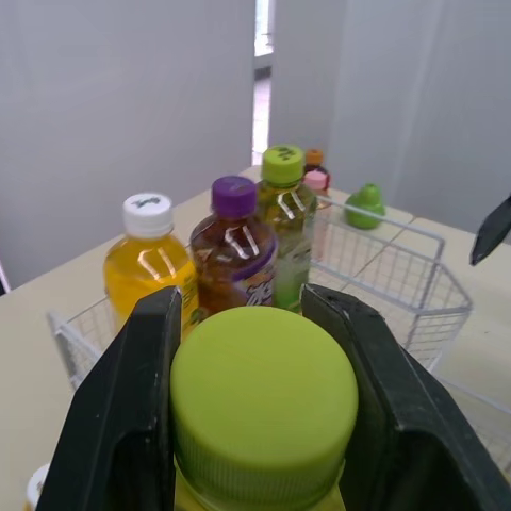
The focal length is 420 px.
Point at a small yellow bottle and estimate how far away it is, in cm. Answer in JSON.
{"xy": [147, 261], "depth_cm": 25.6}
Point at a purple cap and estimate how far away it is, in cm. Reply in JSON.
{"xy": [235, 194], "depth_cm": 26.8}
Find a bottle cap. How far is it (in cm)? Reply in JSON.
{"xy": [147, 212], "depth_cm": 24.5}
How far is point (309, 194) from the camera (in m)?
0.327
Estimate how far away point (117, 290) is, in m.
0.266
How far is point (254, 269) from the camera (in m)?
0.287
